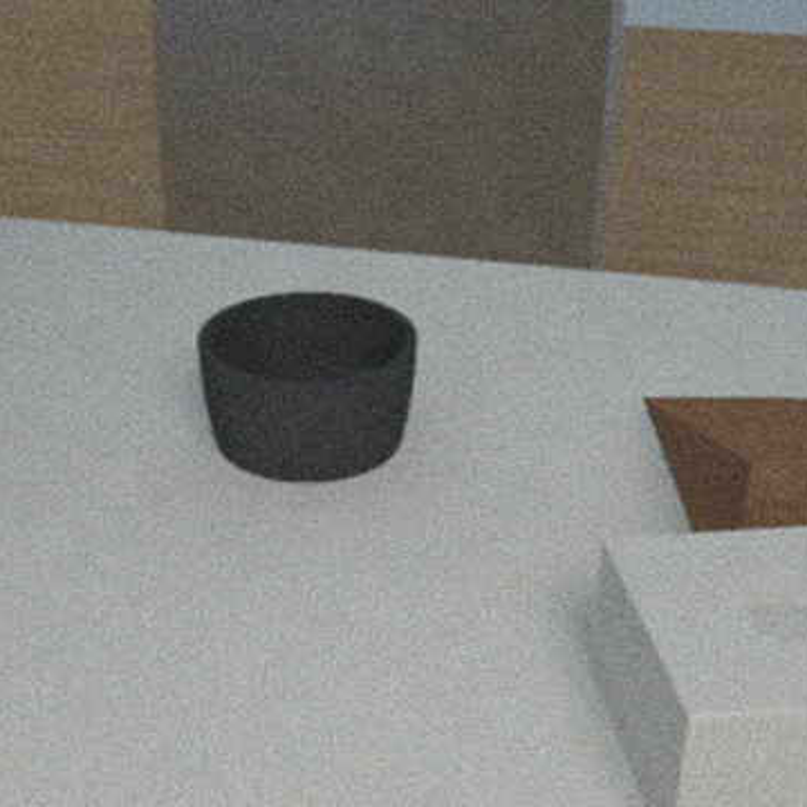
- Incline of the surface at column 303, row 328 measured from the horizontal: 86 degrees
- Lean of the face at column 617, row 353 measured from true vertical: 90 degrees
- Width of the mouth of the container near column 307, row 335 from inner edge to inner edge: 7.9 centimeters
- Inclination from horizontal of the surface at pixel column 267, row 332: 86 degrees
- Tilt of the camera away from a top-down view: 62 degrees
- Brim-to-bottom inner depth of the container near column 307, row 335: 3.9 centimeters
